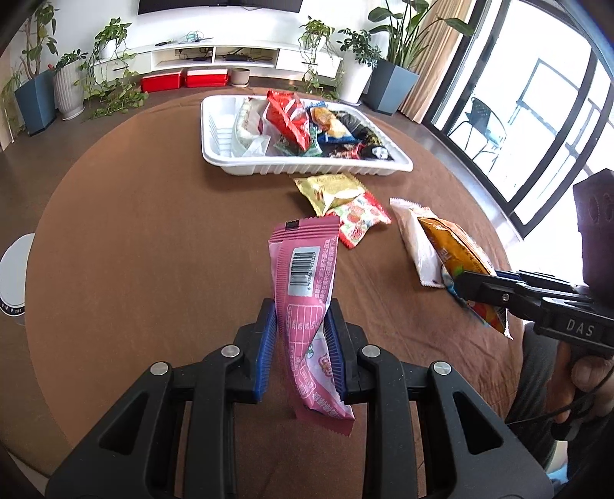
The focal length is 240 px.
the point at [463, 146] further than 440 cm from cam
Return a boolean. False
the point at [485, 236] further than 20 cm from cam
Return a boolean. True
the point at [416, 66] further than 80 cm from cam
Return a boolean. True
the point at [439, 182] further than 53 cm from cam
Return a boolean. False
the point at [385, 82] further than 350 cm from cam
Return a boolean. False
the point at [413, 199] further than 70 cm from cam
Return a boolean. False
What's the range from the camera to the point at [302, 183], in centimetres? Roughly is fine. About 23 cm.
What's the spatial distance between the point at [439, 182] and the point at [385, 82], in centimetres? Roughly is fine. About 207 cm.
